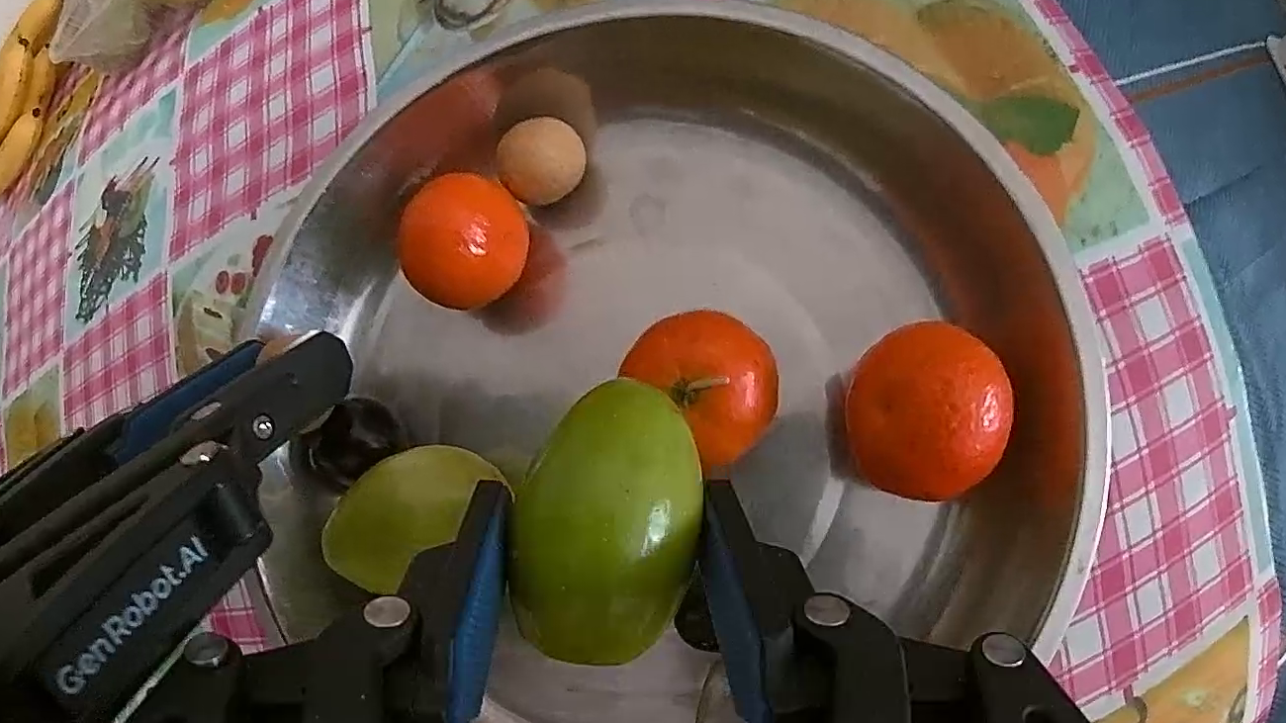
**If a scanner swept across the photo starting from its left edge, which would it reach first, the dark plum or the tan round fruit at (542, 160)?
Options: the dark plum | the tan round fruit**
the dark plum

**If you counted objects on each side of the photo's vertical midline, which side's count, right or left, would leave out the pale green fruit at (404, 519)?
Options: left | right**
right

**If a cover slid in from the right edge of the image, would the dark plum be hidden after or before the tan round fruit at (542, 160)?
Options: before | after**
after

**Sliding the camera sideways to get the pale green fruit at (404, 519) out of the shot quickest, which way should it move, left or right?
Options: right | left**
right

